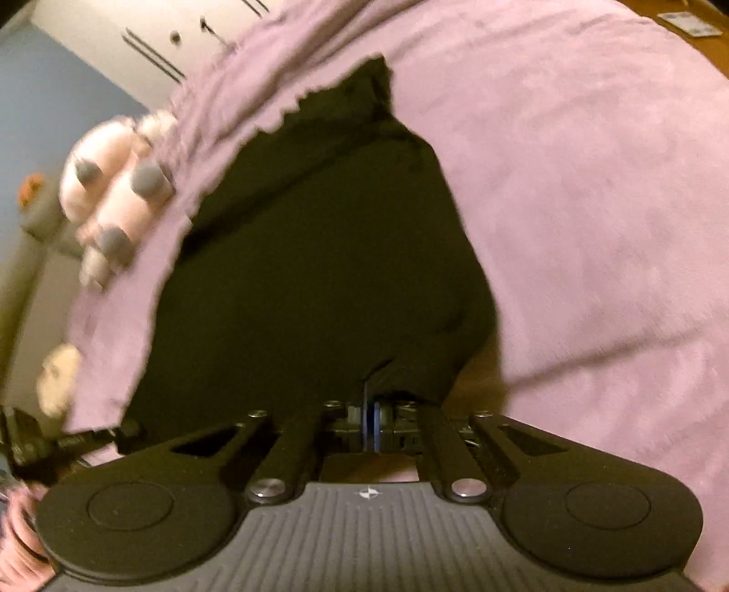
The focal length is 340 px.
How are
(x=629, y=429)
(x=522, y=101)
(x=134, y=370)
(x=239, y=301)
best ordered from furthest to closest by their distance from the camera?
1. (x=134, y=370)
2. (x=239, y=301)
3. (x=522, y=101)
4. (x=629, y=429)

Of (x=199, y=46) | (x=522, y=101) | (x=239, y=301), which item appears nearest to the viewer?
(x=522, y=101)

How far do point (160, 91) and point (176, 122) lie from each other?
5.848ft

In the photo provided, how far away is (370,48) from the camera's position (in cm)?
47.6

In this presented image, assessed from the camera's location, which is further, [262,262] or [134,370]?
[134,370]

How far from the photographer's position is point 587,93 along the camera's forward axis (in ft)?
0.602

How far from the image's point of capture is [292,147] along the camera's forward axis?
408 millimetres

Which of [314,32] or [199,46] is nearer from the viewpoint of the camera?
[314,32]

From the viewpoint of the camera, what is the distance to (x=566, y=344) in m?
0.144

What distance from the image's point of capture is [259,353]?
0.263 metres

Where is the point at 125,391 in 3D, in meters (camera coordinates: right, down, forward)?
(-0.421, 0.145, 0.462)

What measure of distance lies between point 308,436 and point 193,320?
1.154 feet

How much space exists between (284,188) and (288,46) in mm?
491

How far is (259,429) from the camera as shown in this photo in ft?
0.264

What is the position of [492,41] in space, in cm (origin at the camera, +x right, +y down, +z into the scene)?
(14.5, -31.3, 28.8)

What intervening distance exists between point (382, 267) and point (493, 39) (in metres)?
0.333

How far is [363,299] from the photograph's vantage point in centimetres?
20.9

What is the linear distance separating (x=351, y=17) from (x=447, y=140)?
54.4 cm

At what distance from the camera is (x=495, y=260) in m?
0.179

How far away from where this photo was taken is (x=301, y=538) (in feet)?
0.140

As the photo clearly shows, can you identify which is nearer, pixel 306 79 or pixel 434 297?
pixel 434 297

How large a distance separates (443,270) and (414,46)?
0.402 m

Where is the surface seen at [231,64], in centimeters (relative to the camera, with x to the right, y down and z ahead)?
(-38.7, -67.9, 71.2)
